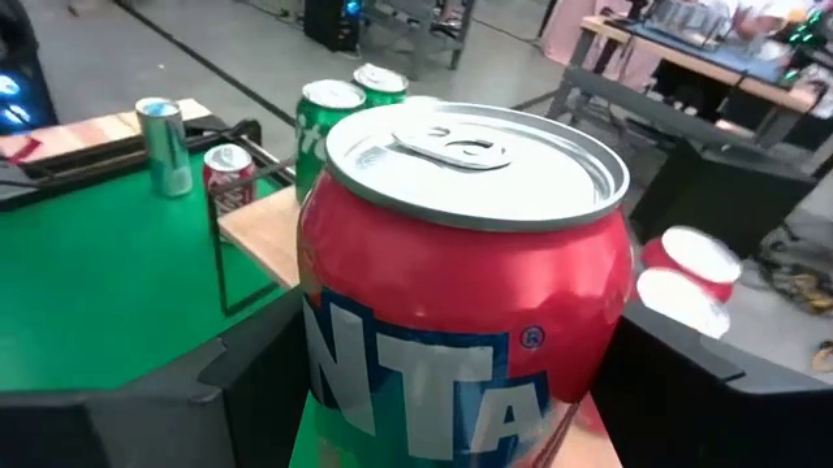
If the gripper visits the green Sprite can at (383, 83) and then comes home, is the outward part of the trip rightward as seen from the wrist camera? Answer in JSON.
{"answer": "no"}
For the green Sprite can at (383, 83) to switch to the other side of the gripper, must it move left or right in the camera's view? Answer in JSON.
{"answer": "right"}
